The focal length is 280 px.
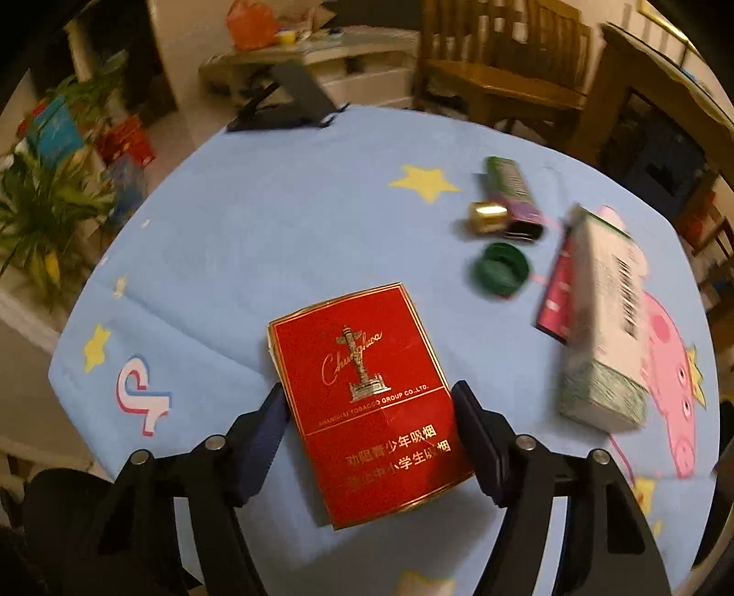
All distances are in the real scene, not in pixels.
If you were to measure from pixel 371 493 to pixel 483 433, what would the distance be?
4.5 cm

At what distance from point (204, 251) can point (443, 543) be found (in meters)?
0.22

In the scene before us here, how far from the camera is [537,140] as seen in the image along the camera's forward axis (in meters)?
1.09

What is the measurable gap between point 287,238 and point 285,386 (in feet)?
0.33

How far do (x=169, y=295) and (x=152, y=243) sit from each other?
71mm

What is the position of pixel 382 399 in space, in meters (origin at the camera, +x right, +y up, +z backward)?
(0.005, -0.031, -0.104)

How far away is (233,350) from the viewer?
0.435 ft

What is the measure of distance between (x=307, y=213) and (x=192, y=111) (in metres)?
2.73

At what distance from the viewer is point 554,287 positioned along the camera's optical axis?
0.481ft

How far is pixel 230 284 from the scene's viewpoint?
0.500ft

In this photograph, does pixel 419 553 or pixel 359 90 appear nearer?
pixel 419 553

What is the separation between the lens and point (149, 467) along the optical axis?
57mm

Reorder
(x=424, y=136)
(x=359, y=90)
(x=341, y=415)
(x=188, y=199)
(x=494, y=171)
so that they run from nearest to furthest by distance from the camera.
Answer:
(x=341, y=415) < (x=494, y=171) < (x=188, y=199) < (x=424, y=136) < (x=359, y=90)

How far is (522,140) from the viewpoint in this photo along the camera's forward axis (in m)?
0.23

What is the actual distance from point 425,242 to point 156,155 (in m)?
2.08

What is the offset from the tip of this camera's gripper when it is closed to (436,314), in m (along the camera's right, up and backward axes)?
(0.034, 0.036, -0.010)

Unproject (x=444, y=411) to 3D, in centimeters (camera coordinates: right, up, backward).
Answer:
(2.9, -3.7, -10.2)

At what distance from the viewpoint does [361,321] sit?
0.12 m

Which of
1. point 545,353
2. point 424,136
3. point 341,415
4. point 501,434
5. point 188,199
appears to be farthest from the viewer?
point 424,136

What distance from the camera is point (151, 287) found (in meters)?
0.15

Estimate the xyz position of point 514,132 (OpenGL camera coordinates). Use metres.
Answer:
(0.767, 0.969, -1.104)

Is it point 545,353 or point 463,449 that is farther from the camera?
point 545,353

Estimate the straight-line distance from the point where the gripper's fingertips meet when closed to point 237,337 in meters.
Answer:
0.07

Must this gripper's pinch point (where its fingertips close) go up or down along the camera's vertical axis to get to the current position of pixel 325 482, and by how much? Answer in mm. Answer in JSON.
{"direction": "down", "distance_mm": 26}

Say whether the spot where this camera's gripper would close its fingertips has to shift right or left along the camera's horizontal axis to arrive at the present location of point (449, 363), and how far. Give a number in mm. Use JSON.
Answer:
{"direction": "right", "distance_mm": 38}

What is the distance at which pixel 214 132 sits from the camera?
1.26m
